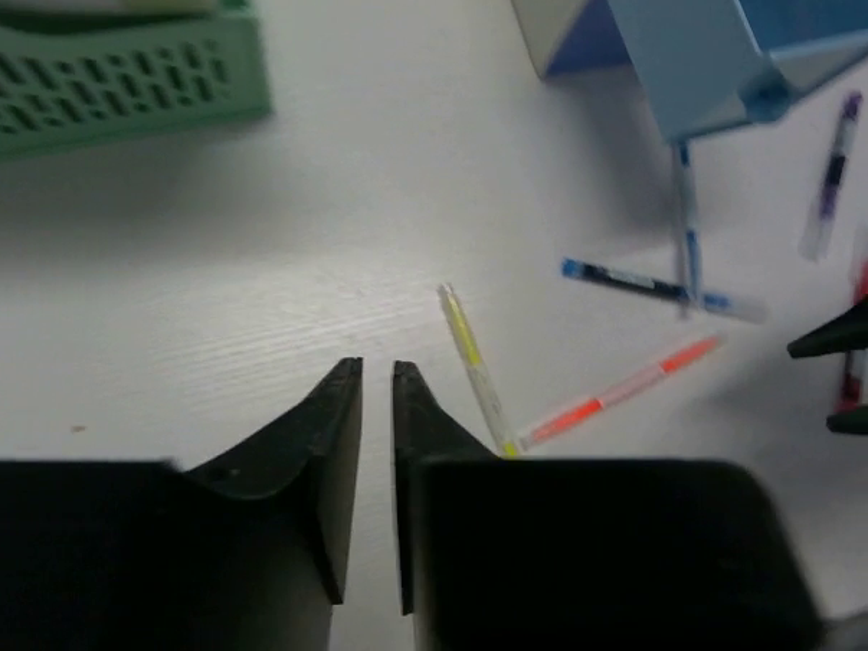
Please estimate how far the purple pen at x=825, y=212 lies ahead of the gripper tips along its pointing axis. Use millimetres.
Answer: Around 225 millimetres to go.
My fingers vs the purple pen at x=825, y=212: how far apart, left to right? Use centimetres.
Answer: Just about 30.7 centimetres right.
